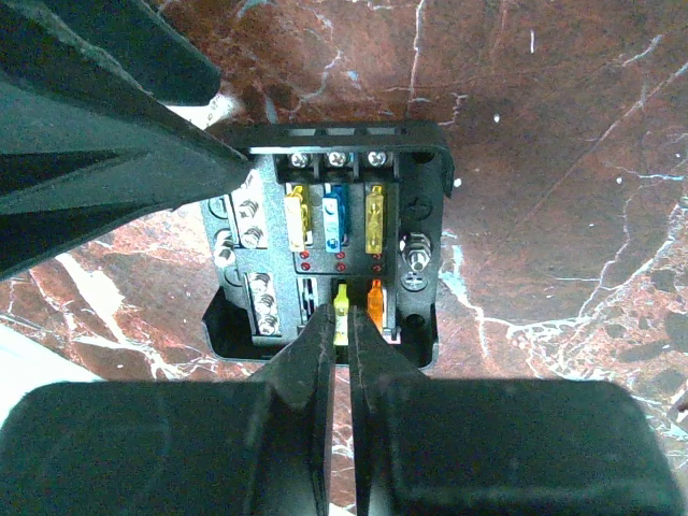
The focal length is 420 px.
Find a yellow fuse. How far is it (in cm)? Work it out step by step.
Pixel: (373, 199)
Edge pixels: (374, 186), (374, 253)
Size in pixels = 253 − 186 = 67 px
True size ≈ 2.1 cm
Depth = focal length × true size / size in pixels = 420 × 2.1 / 67 = 13.2 cm
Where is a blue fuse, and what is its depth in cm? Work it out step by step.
Pixel: (335, 201)
Edge pixels: (335, 185), (335, 252)
Size in pixels = 252 − 185 = 67 px
True size ≈ 2.2 cm
Depth = focal length × true size / size in pixels = 420 × 2.2 / 67 = 13.8 cm
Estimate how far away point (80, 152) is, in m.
0.085
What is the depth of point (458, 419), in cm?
3.2
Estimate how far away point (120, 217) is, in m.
0.109
